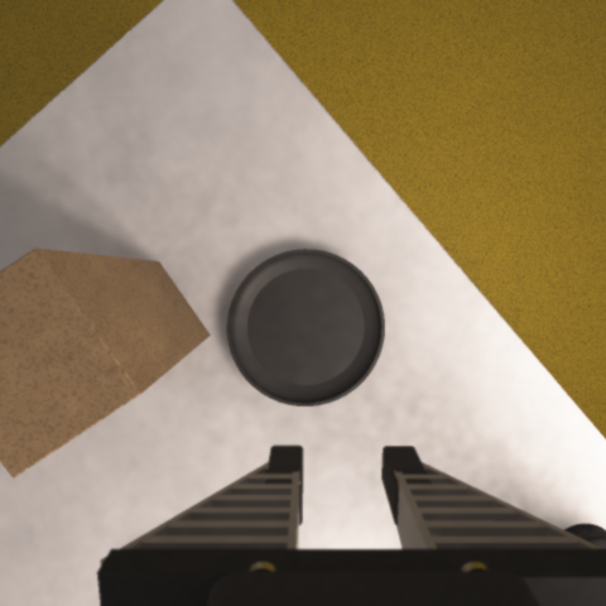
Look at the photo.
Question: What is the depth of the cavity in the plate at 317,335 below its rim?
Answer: 1 centimetre.

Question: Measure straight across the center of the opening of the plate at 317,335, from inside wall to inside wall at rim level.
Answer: 15 centimetres.

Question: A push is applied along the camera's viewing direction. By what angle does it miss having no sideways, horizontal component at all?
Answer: 5 degrees.

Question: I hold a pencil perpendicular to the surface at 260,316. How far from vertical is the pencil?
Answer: 0 degrees.

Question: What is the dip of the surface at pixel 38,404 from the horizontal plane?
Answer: 0 degrees.

